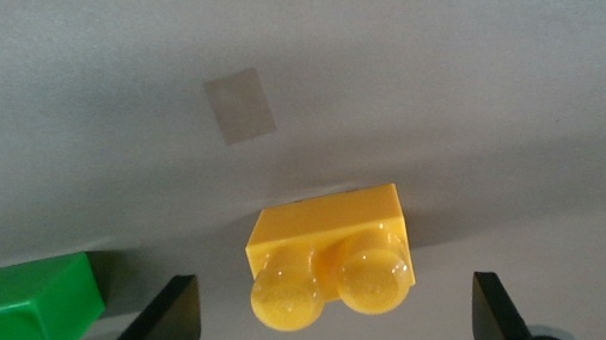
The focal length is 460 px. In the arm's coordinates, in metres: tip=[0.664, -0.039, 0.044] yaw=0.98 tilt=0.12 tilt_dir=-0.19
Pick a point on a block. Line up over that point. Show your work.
Block: at (319, 251)
Where the gripper would land: (338, 262)
Error right in the picture ≈ -0.007 m
Error up in the picture ≈ -0.001 m
Picture right, in the arm's axes = (cos(yaw), sin(yaw)) = (cos(0.98), sin(0.98)) = (0.557, 0.830)
Picture up, in the arm's axes = (-sin(yaw), cos(yaw)) = (-0.830, 0.557)
Move = error right × picture right + error up × picture up = -0.007 × (0.557, 0.830) + (-0.001) × (-0.830, 0.557) = (-0.003, -0.006) m
New position = tip + move = (0.664, -0.039) + (-0.003, -0.006) = (0.661, -0.045) m
Distance to move = √((-0.003)² + (-0.006)²) = 0.007 m
Already lined up (within 0.02 m)? 0.007 < 0.02, so yes
